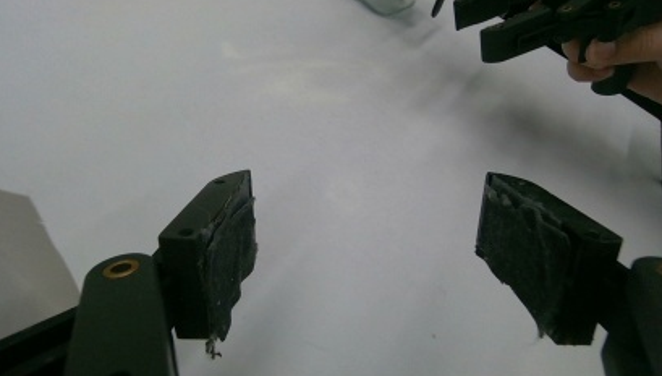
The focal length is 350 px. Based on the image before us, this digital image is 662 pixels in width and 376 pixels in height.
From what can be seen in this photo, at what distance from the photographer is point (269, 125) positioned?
0.231m

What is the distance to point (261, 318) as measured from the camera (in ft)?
0.514

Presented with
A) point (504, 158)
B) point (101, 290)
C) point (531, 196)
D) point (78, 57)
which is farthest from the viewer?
point (504, 158)

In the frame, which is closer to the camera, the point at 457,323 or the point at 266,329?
the point at 266,329

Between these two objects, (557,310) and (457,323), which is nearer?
(557,310)

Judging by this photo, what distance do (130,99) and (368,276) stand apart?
0.172 meters

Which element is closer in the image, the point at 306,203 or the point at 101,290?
the point at 101,290

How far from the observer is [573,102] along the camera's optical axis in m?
0.422

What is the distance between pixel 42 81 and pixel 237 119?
0.349 feet

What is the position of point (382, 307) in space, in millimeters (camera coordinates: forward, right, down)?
(180, 27, 61)

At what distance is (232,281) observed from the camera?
84 millimetres

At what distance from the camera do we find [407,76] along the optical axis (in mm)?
328

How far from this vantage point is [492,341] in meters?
0.189

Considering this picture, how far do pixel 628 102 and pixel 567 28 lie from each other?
0.357 m

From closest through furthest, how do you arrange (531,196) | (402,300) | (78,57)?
(531,196), (402,300), (78,57)

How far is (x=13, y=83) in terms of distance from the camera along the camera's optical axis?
0.613ft

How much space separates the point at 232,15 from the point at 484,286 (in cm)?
28.0

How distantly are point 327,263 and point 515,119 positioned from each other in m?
0.270

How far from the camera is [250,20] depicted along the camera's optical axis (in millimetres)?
296

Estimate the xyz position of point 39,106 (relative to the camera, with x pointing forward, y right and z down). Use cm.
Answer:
(18.4, -15.4, -4.3)

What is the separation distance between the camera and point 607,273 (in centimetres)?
7.0

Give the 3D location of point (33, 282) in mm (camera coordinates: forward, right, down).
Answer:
(137, -118, 37)

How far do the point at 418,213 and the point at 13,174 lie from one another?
8.47 inches
